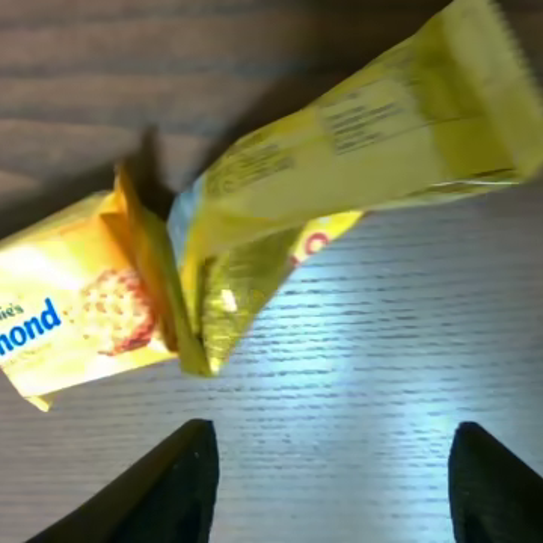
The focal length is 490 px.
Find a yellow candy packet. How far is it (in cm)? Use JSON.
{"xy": [432, 130], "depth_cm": 10.7}
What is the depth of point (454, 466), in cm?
9.1
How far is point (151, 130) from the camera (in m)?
0.145
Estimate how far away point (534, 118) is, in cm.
10.2
